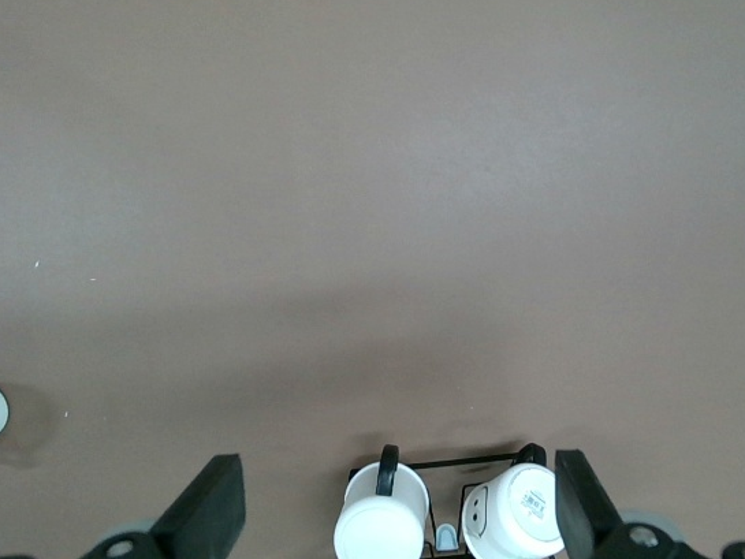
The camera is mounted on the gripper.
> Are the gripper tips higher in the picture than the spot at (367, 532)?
Yes.
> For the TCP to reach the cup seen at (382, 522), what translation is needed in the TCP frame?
Left by 3.9 centimetres; down by 23.5 centimetres; forward by 33.8 centimetres.
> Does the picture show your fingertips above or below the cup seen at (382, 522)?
Above.
